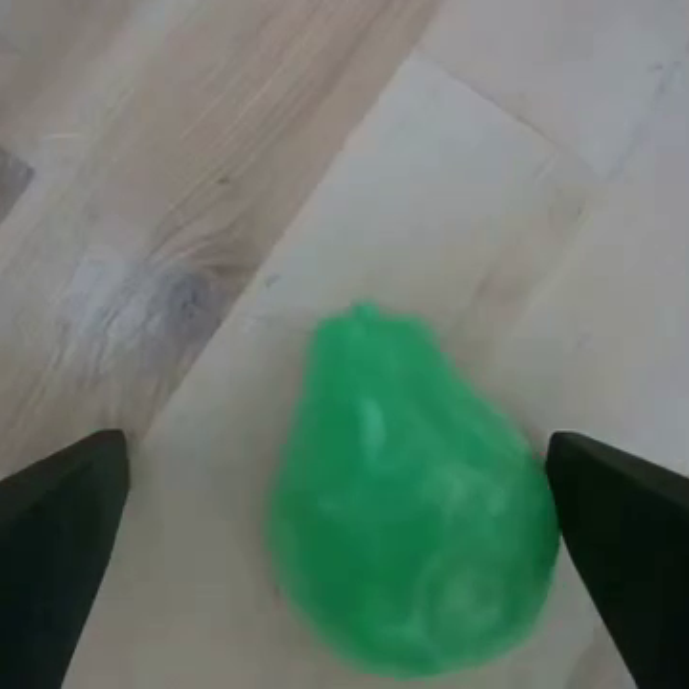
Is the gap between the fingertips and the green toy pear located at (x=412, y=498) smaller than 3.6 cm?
Yes

